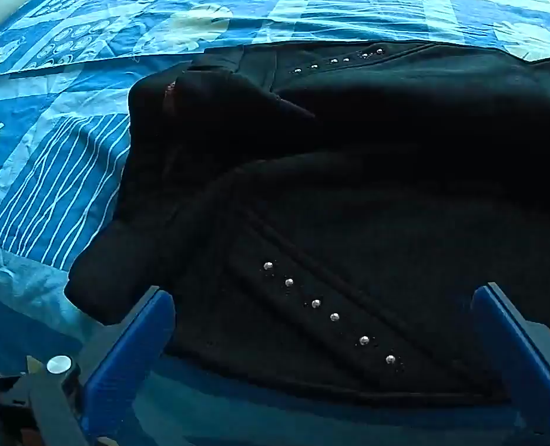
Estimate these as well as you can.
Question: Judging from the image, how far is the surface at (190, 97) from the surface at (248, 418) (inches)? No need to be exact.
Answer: About 8 in

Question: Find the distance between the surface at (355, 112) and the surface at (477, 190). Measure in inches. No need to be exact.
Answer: About 4 in

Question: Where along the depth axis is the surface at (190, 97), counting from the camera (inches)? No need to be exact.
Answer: About 9 in

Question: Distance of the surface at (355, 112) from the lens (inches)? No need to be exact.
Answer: About 9 in

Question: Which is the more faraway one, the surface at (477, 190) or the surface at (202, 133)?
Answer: The surface at (202, 133)

